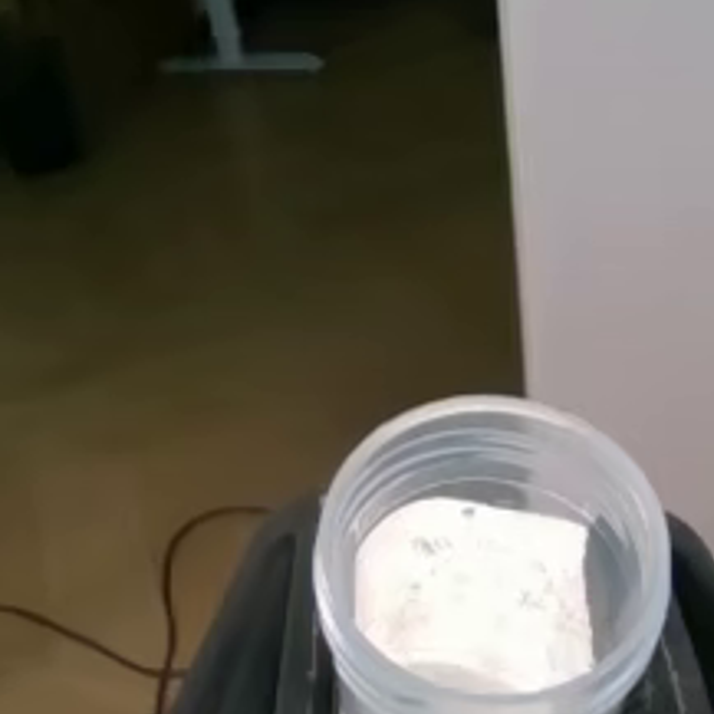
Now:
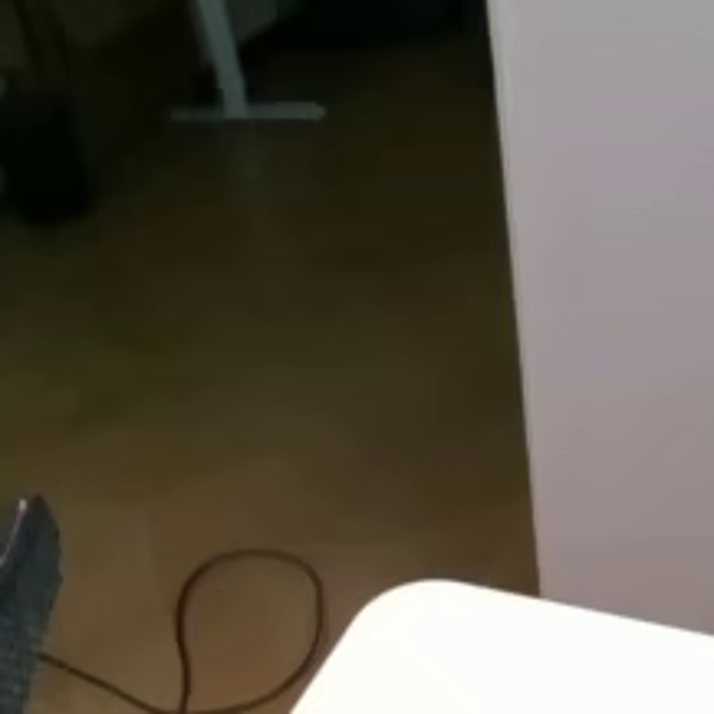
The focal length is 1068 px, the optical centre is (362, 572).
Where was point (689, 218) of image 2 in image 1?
[698, 154]
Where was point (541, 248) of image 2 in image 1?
[542, 184]
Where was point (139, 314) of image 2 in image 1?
[129, 267]
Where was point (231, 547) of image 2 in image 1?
[219, 505]
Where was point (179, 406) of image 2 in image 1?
[168, 361]
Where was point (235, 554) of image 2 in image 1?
[223, 512]
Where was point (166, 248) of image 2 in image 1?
[156, 201]
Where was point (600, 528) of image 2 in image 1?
hidden
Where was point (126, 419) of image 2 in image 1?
[113, 374]
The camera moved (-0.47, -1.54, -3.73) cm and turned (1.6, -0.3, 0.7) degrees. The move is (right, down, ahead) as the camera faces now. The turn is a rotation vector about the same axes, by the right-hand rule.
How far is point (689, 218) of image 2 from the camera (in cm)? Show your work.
Same point in image 1: (698, 154)
Lens distortion: small
Without the rotation = (698, 154) rotated by (-1.6, 0.3, -0.7) degrees = (696, 183)
Parallax in y = 183 − 218 = -35 px
Pixels from centre = 183 − 572 = -389 px
Depth = (focal length × move down − pixels from centre × move ahead) / parallax = (1068 × (-1.54) − (-389) × (-3.73)) / (-35) = (-1644.72 − 1450.97) / (-35) = -3095.69 / (-35) = 88.4 cm
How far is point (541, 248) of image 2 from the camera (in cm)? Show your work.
Same point in image 1: (542, 184)
Lens distortion: small
Without the rotation = (542, 184) rotated by (-1.6, 0.3, -0.7) degrees = (541, 215)
Parallax in y = 215 − 248 = -33 px
Pixels from centre = 215 − 572 = -357 px
Depth = (focal length × move down − pixels from centre × move ahead) / parallax = (1068 × (-1.54) − (-357) × (-3.73)) / (-33) = (-1644.72 − 1331.61) / (-33) = -2976.33 / (-33) = 90.2 cm
